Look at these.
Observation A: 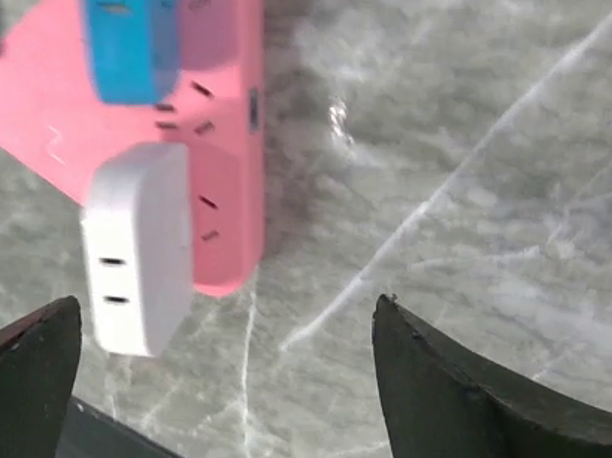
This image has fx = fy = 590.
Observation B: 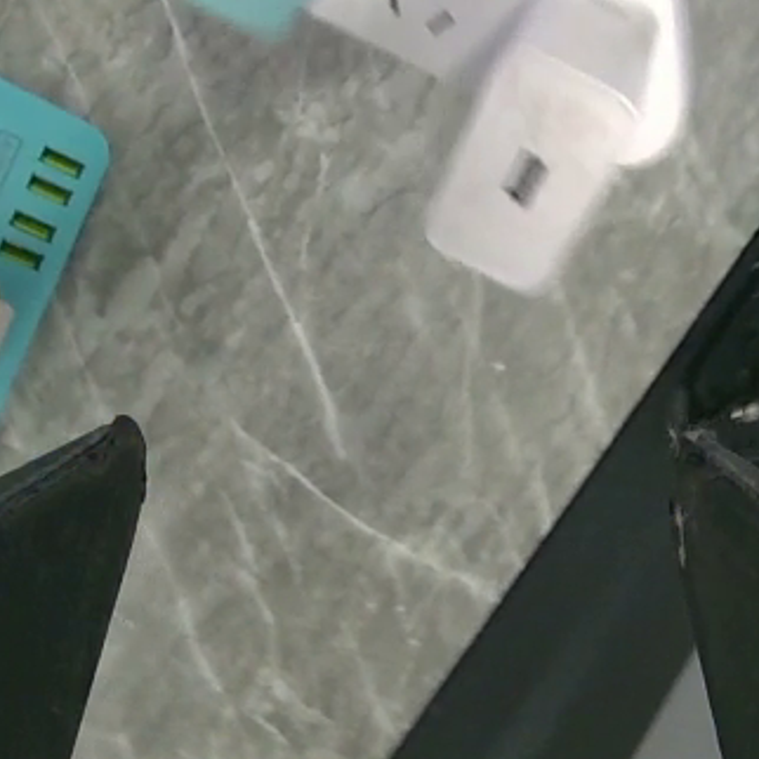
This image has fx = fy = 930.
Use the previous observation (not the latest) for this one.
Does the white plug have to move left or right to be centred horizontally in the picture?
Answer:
right
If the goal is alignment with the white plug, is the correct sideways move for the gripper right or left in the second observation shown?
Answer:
right
